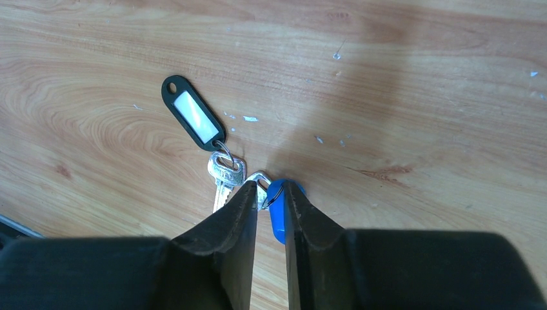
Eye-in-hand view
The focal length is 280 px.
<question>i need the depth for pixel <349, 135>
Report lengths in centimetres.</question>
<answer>About 13.1 cm.</answer>
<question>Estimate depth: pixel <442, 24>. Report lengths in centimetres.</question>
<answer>It's 10.0 cm away.</answer>
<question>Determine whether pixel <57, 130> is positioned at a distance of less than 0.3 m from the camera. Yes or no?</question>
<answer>yes</answer>
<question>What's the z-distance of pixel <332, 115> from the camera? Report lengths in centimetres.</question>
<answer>Its depth is about 13.0 cm.</answer>
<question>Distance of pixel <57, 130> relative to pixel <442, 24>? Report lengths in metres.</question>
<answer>That's roughly 0.262 m.</answer>
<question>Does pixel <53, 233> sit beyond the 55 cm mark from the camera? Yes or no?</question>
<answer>no</answer>
